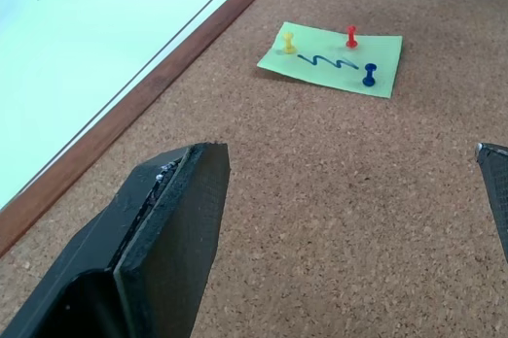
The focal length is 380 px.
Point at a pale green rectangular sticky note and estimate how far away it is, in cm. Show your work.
Position in the image: (338, 69)
Edge pixels: (272, 46), (396, 67)
Span in pixels = sqrt((396 - 272)^2 + (67 - 46)^2) = 126 px
Actual span ≈ 8.1 cm
Distance = focal length * actual span / span in pixels = 380 * 8.1 / 126 = 24.4 cm
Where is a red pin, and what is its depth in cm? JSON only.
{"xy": [351, 43], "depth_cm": 24.4}
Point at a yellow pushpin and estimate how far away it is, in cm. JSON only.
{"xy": [288, 50], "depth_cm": 24.6}
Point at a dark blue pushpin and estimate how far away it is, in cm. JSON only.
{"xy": [371, 67], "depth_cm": 22.0}
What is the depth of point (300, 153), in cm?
19.8
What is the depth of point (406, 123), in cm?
20.8
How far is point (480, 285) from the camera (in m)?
0.152
